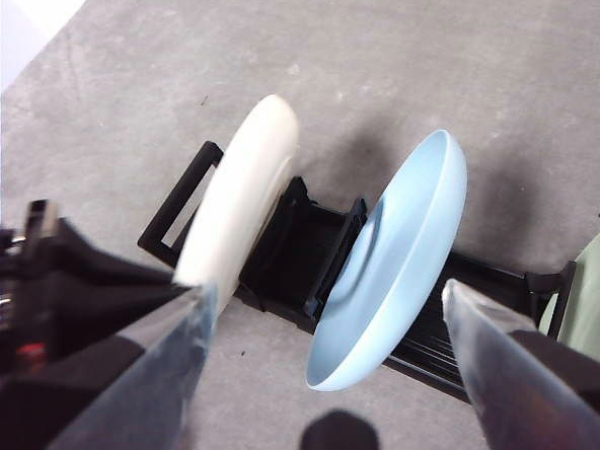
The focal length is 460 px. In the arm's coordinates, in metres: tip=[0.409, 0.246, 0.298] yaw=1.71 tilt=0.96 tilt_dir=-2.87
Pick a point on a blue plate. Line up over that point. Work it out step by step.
Blue plate: pixel (386, 302)
Spot straight below the gripper: (394, 426)
Error right in the image ≈ 0.011 m
Error up in the image ≈ 0.032 m
Image right, in the arm's axes = (cos(yaw), sin(yaw)) = (cos(1.71), sin(1.71)) = (-0.139, 0.990)
Image up, in the arm's axes = (-sin(yaw), cos(yaw)) = (-0.990, -0.139)
Move = error right × image right + error up × image up = 0.011 × (-0.139, 0.990) + 0.032 × (-0.990, -0.139) = (-0.033, 0.006) m
Goal = tip + move = (0.409, 0.246) + (-0.033, 0.006) = (0.376, 0.252) m
Distance to move = √((-0.033)² + 0.006²) = 0.034 m
Lined up already (within 0.02 m)? 0.034 ≥ 0.02, so no
